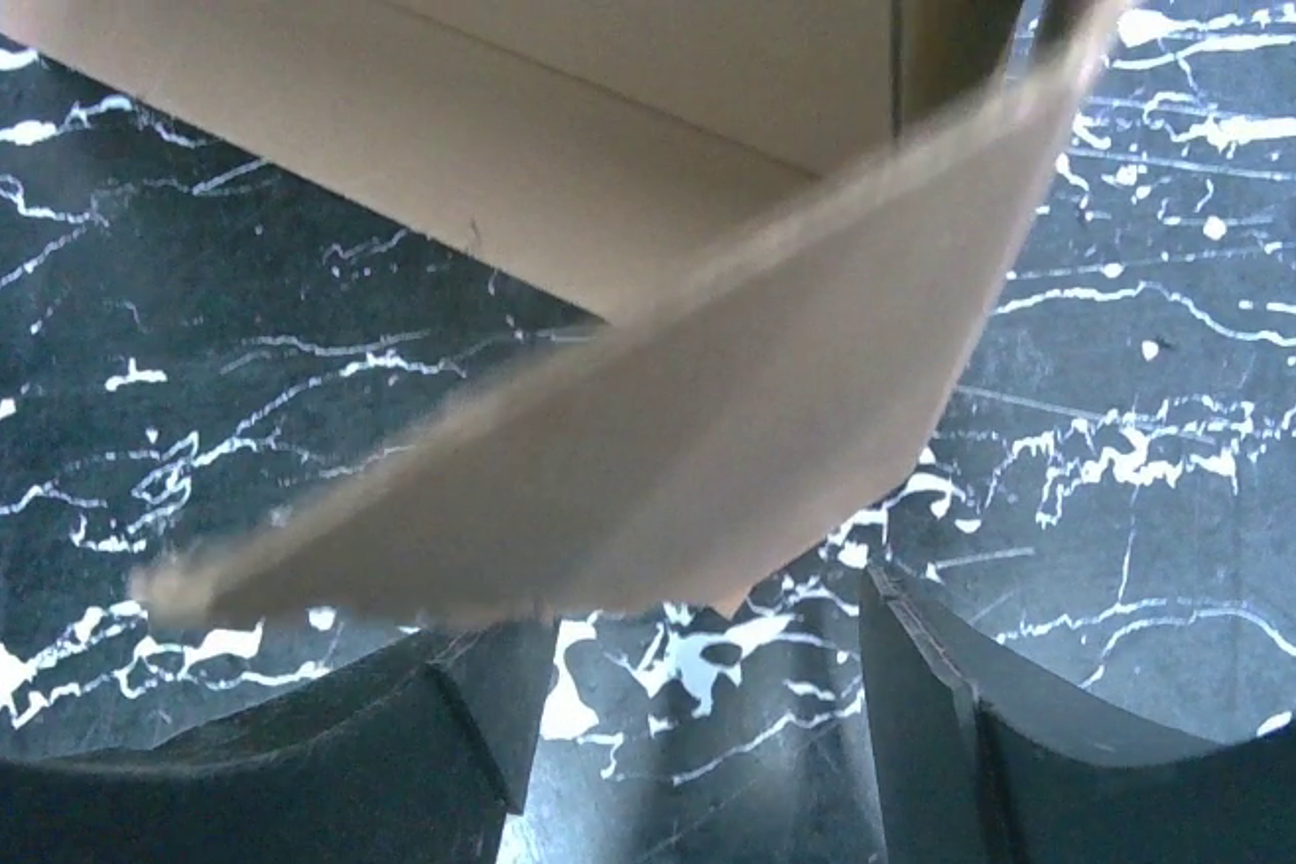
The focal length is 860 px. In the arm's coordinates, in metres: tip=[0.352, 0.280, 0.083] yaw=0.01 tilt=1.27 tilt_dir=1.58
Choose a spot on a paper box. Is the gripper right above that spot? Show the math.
Paper box: pixel (591, 136)
Going straight down, the gripper lands at: (709, 655)
Gap right in the image ≈ -0.036 m
Gap up in the image ≈ 0.156 m
Image right, in the arm's axes = (cos(yaw), sin(yaw)) = (cos(0.01), sin(0.01)) = (1.000, 0.010)
Image up, in the arm's axes = (-sin(yaw), cos(yaw)) = (-0.010, 1.000)
Move = gap right × image right + gap up × image up = -0.036 × (1.000, 0.010) + 0.156 × (-0.010, 1.000) = (-0.038, 0.156) m
Goal = tip + move = (0.352, 0.280) + (-0.038, 0.156) = (0.314, 0.436) m
Distance to move = √((-0.038)² + 0.156²) = 0.161 m
Lined up (within 0.02 m)? 0.161 ≥ 0.02, so no
